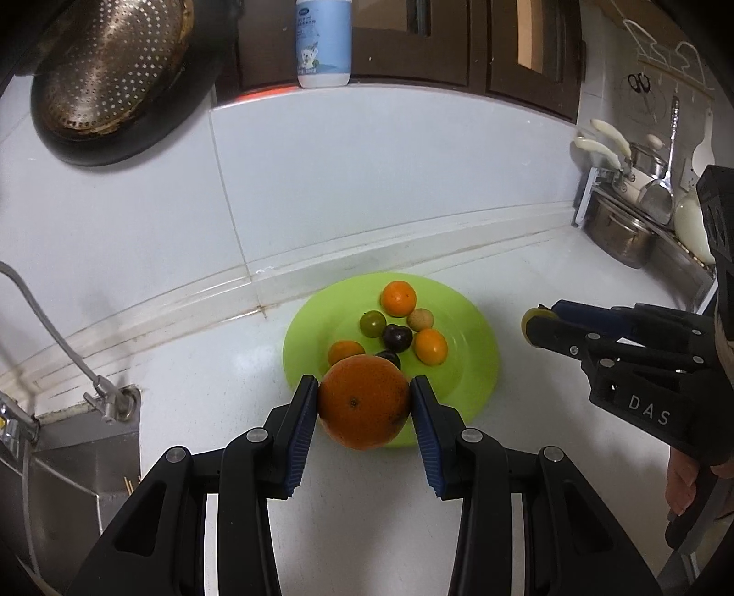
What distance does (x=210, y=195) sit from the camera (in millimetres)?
237

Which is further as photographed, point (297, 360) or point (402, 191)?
point (402, 191)

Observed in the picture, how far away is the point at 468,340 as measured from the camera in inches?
11.11

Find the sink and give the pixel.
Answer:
(69,463)

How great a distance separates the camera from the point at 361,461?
209 mm

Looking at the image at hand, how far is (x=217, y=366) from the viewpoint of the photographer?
27.8 centimetres

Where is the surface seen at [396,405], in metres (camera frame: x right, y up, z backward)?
(0.012, -0.036, -0.103)

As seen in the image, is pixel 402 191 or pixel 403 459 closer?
pixel 403 459

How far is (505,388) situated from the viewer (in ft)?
0.825

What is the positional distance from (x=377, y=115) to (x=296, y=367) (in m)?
0.276

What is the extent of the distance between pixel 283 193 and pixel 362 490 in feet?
0.960

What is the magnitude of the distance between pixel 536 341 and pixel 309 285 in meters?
0.272

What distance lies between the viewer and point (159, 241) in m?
0.239

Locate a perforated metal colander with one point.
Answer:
[110, 64]

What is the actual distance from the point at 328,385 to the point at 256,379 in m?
0.190

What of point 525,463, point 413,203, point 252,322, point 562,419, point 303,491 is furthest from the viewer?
point 413,203

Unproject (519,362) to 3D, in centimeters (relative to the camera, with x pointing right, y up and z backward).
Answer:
(17.0, -5.7, -27.2)

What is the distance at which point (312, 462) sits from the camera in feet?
0.682

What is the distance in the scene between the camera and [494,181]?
1.236 feet
